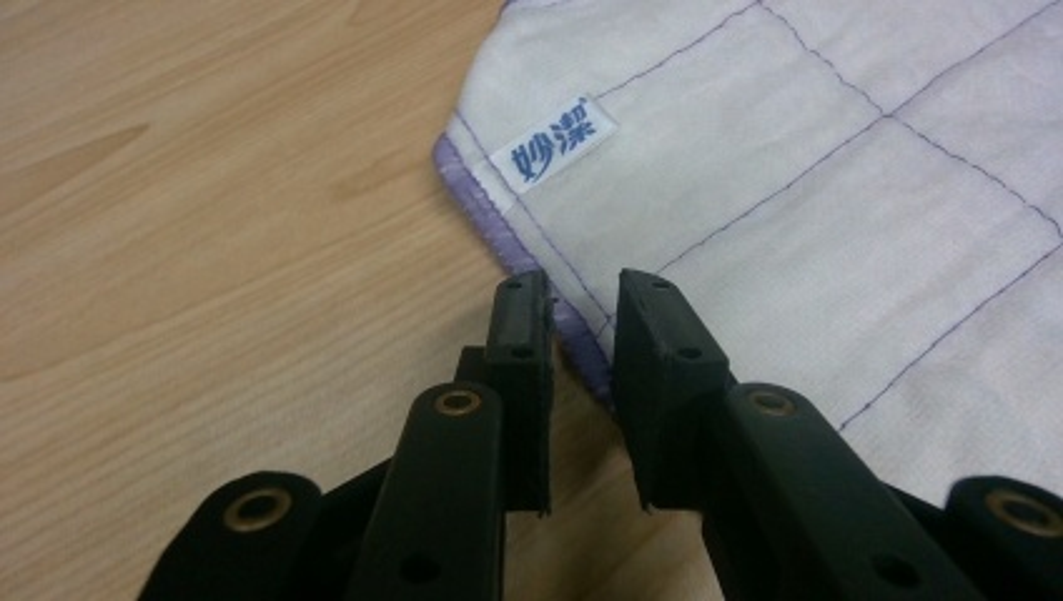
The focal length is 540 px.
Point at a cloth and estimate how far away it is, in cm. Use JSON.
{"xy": [821, 176], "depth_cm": 12.5}
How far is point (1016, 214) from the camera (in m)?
0.118
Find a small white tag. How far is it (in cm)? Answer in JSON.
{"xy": [565, 136], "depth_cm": 12.5}
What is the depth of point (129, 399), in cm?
11.5
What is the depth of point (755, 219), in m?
0.122
